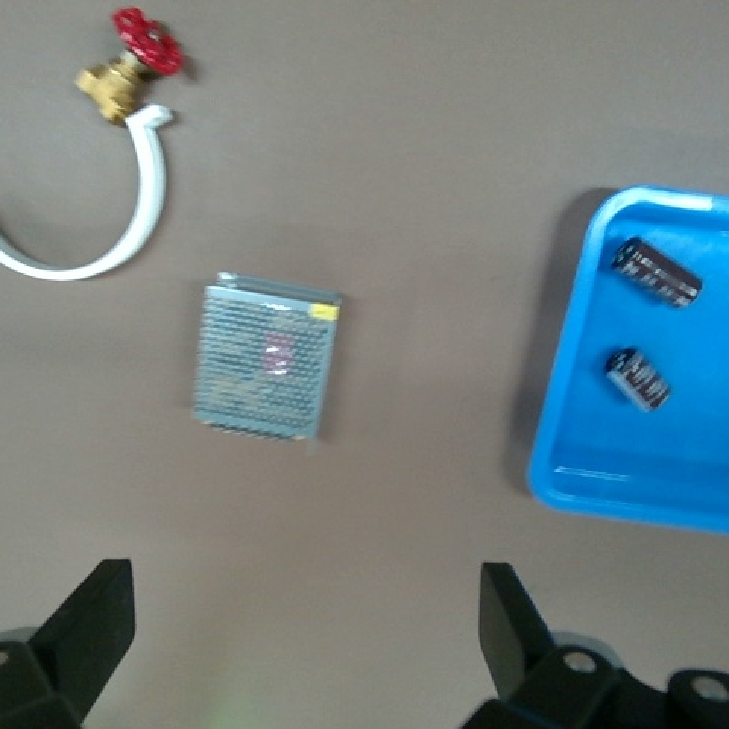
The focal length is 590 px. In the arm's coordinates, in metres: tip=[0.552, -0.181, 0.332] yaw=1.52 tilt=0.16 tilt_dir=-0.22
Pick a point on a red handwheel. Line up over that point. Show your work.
Red handwheel: at (145, 37)
Where the gripper would land: (341, 347)
Offset right in the image ≈ -0.128 m
Offset up in the image ≈ 0.227 m
Image right, in the arm's axes = (cos(yaw), sin(yaw)) = (cos(1.52), sin(1.52)) = (0.051, 0.999)
Image up, in the arm's axes = (-sin(yaw), cos(yaw)) = (-0.999, 0.051)
Move = offset right · image right + offset up · image up = -0.128 · (0.051, 0.999) + 0.227 · (-0.999, 0.051) = (-0.233, -0.116) m
Target = tip + move = (0.552, -0.181) + (-0.233, -0.116) = (0.319, -0.297) m
Length of the move = √((-0.233)² + (-0.116)²) = 0.260 m
Lined up before the move (within 0.02 m)? 0.260 ≥ 0.02, so no
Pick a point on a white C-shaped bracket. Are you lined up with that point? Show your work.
White C-shaped bracket: at (151, 117)
Where the gripper would land: (341, 347)
Offset right in the image ≈ -0.133 m
Offset up in the image ≈ 0.178 m
Image right, in the arm's axes = (cos(yaw), sin(yaw)) = (cos(1.52), sin(1.52)) = (0.051, 0.999)
Image up, in the arm's axes = (-sin(yaw), cos(yaw)) = (-0.999, 0.051)
Move = offset right · image right + offset up · image up = -0.133 · (0.051, 0.999) + 0.178 · (-0.999, 0.051) = (-0.185, -0.124) m
Target = tip + move = (0.552, -0.181) + (-0.185, -0.124) = (0.367, -0.305) m
Length of the move = √((-0.185)² + (-0.124)²) = 0.223 m
Lined up (within 0.02 m)? 0.223 ≥ 0.02, so no
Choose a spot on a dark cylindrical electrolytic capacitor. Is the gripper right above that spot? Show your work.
Dark cylindrical electrolytic capacitor: at (647, 266)
Where the gripper would land: (341, 347)
Offset right in the image ≈ 0.231 m
Offset up in the image ≈ 0.065 m
Image right, in the arm's axes = (cos(yaw), sin(yaw)) = (cos(1.52), sin(1.52)) = (0.051, 0.999)
Image up, in the arm's axes = (-sin(yaw), cos(yaw)) = (-0.999, 0.051)
Move = offset right · image right + offset up · image up = 0.231 · (0.051, 0.999) + 0.065 · (-0.999, 0.051) = (-0.053, 0.234) m
Target = tip + move = (0.552, -0.181) + (-0.053, 0.234) = (0.499, 0.053) m
Length of the move = √((-0.053)² + 0.234²) = 0.240 m
Lined up (within 0.02 m)? 0.240 ≥ 0.02, so no
